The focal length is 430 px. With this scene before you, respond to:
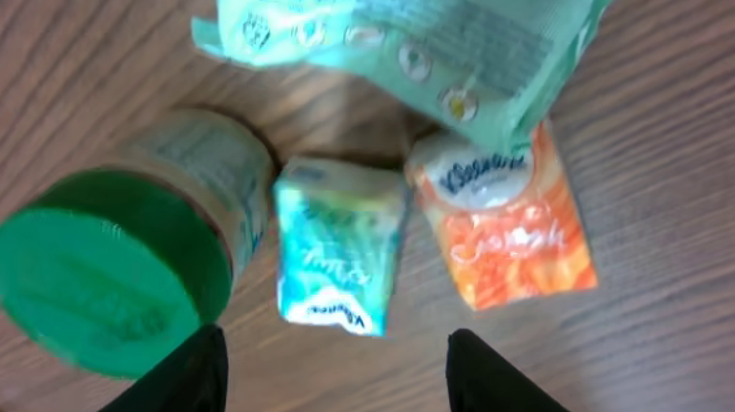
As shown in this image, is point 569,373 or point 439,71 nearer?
point 439,71

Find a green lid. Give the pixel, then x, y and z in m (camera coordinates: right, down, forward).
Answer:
(116,274), at (-0.068, 0.019, 0.112)

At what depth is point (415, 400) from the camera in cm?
25.5

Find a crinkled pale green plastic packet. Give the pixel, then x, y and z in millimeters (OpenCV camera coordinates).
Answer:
[431, 26], at (19, -53, 124)

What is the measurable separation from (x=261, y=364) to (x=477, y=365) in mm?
206

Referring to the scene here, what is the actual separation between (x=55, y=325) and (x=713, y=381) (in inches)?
11.26

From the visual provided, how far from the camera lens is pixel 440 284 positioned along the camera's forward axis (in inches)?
8.17

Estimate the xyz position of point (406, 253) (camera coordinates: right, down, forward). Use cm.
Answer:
(1.8, 2.2, 20.0)

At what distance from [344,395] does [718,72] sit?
238mm

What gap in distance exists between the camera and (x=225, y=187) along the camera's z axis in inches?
5.46

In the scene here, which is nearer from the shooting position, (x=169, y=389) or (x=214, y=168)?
(x=169, y=389)

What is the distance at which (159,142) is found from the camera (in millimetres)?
136

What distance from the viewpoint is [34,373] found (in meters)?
0.291

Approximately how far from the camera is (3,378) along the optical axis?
299 mm

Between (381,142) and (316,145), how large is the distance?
2.7cm

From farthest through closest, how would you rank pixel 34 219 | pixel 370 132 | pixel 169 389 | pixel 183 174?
pixel 370 132 → pixel 183 174 → pixel 34 219 → pixel 169 389

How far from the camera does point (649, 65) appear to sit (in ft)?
0.484

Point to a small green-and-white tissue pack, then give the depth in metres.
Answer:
(336,254), 0.165 metres

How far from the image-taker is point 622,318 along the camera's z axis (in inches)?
8.10

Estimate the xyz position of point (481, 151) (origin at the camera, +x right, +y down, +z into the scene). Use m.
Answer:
(0.037, -0.018, 0.139)

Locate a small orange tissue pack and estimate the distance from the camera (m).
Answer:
(508, 227), 0.151 m
